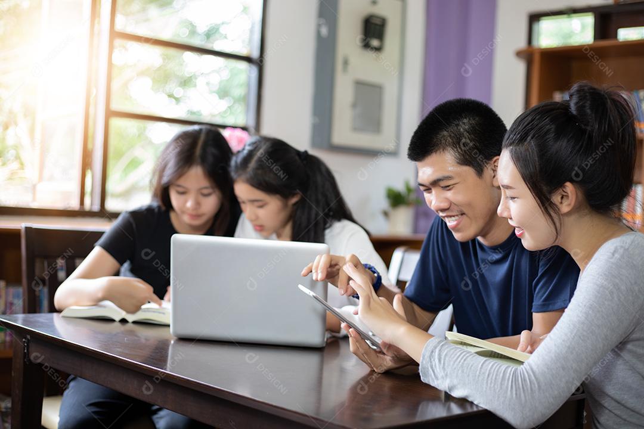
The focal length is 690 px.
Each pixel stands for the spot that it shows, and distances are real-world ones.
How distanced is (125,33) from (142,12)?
160 mm

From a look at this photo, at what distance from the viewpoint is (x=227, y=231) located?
2.22m

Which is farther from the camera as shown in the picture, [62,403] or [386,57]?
[386,57]

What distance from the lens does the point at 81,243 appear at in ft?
6.74

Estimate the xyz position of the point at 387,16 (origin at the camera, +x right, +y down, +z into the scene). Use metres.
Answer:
(0.40, -1.21, 4.21)

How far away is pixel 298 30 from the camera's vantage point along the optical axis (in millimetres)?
3896

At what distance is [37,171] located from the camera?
3.16 m

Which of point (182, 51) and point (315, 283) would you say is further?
point (182, 51)

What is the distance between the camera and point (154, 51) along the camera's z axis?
352cm

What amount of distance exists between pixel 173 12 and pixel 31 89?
32.9 inches

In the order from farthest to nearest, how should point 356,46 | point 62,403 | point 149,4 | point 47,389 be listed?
point 356,46 → point 149,4 → point 47,389 → point 62,403

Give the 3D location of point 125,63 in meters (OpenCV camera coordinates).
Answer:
(-0.97, -0.75, 3.41)

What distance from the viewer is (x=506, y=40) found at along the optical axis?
4430 millimetres

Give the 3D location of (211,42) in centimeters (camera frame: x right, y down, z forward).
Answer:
(-59, -92, 369)

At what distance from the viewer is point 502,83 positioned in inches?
175

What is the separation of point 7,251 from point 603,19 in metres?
3.24

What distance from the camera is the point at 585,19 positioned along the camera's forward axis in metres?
3.97

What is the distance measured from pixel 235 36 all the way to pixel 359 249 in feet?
7.31

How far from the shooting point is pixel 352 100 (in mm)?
4109

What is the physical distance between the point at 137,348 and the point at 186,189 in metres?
0.85

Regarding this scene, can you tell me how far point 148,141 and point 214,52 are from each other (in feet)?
2.00

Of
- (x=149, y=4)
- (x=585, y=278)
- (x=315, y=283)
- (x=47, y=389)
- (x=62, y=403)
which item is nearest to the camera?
(x=585, y=278)

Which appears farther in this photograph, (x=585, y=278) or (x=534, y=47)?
(x=534, y=47)
